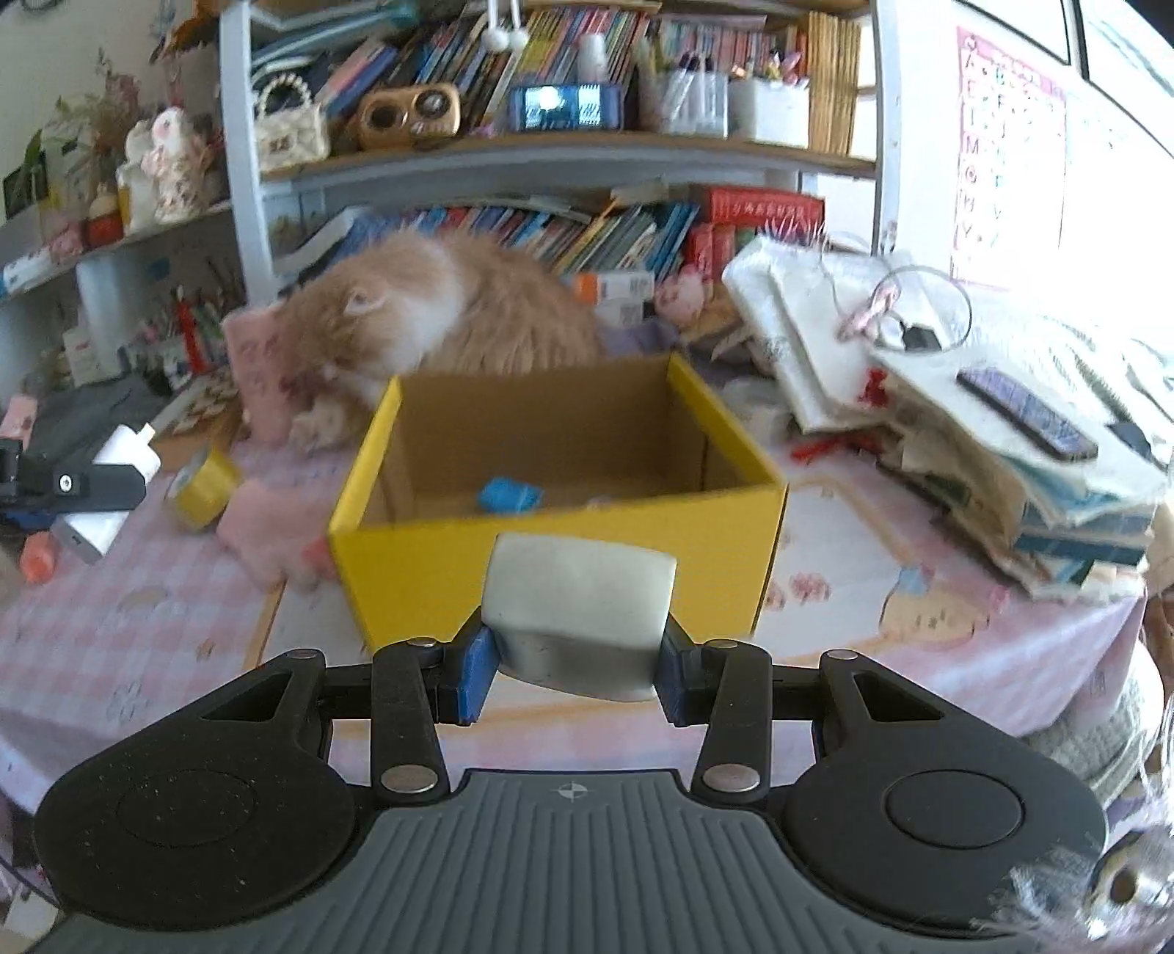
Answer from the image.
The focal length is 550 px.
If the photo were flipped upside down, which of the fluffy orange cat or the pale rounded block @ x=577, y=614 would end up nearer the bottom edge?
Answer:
the fluffy orange cat
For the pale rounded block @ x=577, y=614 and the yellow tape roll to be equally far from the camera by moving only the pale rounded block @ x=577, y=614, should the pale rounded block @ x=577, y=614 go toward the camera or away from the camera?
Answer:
away from the camera
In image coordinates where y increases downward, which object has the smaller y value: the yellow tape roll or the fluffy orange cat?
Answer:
the fluffy orange cat
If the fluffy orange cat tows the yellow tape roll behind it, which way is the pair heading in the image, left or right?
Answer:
right
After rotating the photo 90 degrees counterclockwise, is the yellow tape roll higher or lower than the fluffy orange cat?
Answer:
lower
